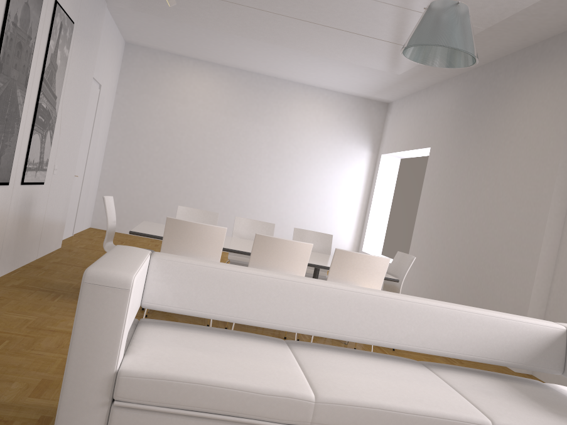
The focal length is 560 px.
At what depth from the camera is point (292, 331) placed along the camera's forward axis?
276 cm

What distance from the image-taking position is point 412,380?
2581mm

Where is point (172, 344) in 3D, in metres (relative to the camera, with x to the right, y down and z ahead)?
(-0.48, 0.57, 2.41)

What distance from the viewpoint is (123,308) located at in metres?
2.02

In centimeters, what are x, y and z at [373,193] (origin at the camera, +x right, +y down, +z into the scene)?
(177, -38, 1094)

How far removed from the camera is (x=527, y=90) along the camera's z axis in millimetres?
6258

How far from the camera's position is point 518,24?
19.1 ft

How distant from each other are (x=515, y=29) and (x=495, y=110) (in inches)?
44.6

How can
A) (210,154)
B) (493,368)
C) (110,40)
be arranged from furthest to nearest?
1. (210,154)
2. (110,40)
3. (493,368)

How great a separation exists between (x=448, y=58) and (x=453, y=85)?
503 centimetres

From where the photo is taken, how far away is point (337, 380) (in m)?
2.36

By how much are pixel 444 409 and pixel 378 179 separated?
8.88 m

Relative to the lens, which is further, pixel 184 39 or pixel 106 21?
pixel 184 39

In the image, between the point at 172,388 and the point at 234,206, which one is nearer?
the point at 172,388

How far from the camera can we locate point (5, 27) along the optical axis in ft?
13.6

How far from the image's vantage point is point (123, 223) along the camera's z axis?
34.3 ft

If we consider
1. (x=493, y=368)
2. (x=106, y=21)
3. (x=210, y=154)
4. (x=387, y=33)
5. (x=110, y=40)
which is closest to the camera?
(x=493, y=368)

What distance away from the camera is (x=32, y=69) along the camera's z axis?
4962 millimetres

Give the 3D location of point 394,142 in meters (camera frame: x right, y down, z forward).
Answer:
(2.05, -1.29, 10.34)

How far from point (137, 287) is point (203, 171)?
8.57m

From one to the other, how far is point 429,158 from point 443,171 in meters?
0.64

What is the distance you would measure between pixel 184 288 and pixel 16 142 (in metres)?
3.04

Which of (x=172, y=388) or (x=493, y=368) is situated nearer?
(x=172, y=388)
